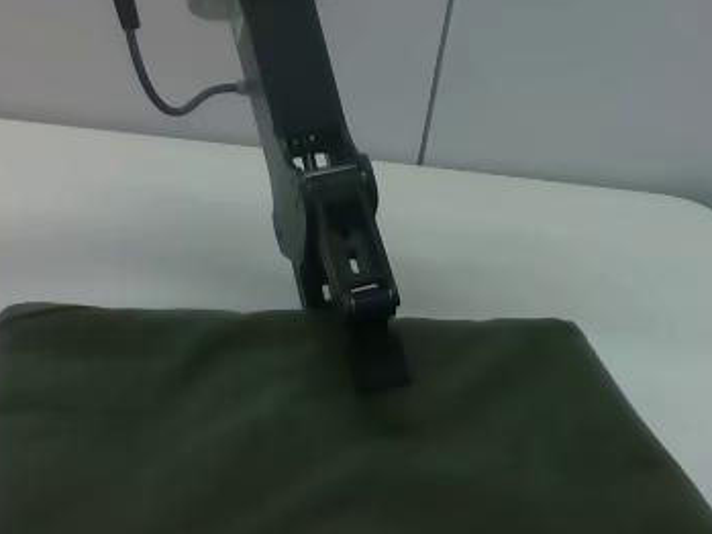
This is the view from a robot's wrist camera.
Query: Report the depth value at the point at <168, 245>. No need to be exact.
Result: 0.63 m.
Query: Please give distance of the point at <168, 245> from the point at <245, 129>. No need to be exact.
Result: 0.20 m.
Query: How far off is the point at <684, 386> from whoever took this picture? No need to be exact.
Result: 0.57 m.
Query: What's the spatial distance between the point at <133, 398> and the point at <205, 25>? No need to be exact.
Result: 0.37 m.
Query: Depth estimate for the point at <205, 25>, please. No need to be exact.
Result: 0.78 m.
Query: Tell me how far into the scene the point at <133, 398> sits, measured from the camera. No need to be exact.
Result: 0.46 m.
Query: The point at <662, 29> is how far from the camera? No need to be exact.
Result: 0.83 m.
